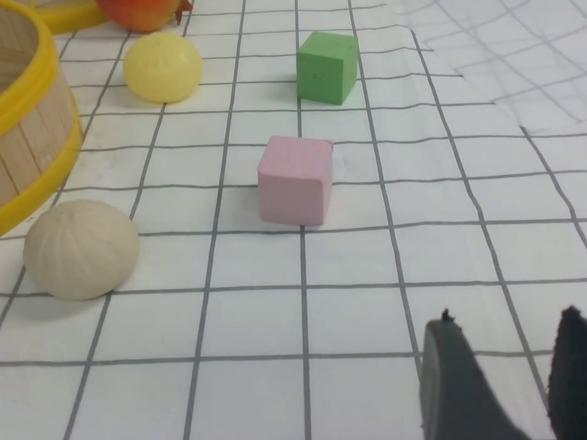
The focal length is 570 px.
- Planning a pinch grasp on the green cube seen at column 328, row 50: how wide is it? I need it in metres.
- Approximately 0.043 meters
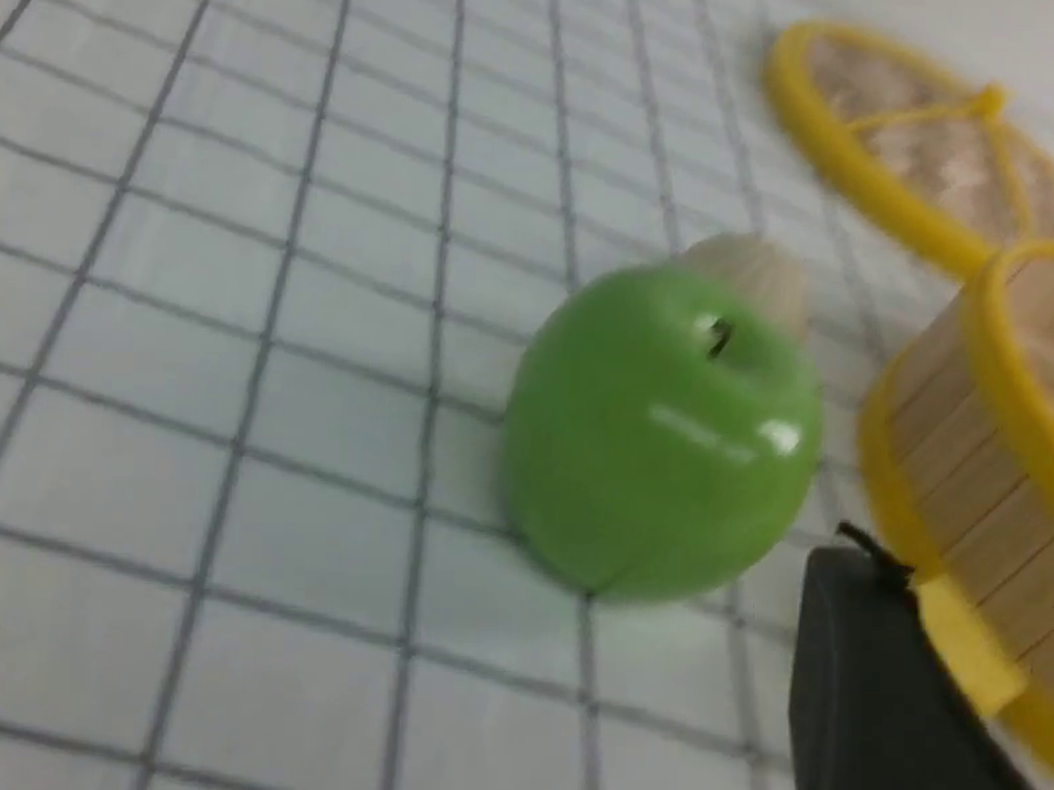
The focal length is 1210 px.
- Planning a pinch grasp on the green apple seen at column 664, row 404: how wide is it? I need it in metres.
- Approximately 0.076 meters
